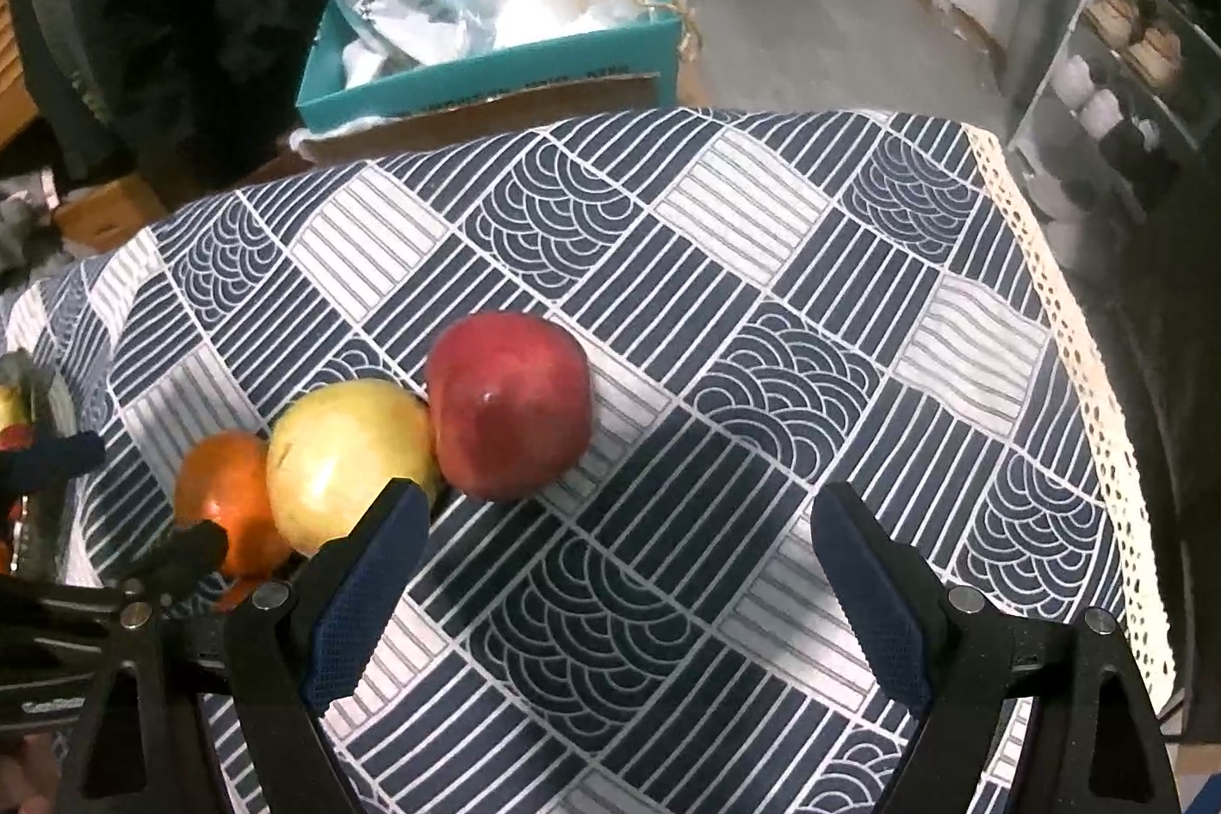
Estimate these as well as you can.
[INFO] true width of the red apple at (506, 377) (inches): 2.3
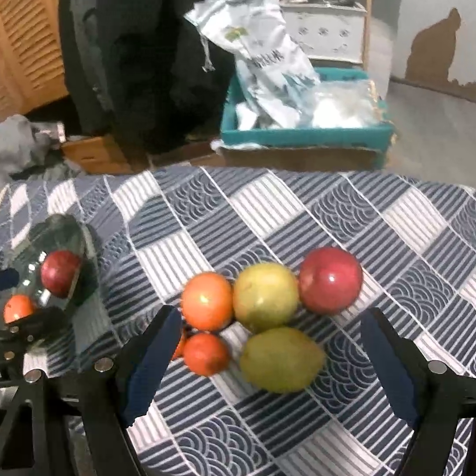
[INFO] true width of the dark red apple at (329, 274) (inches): 2.6
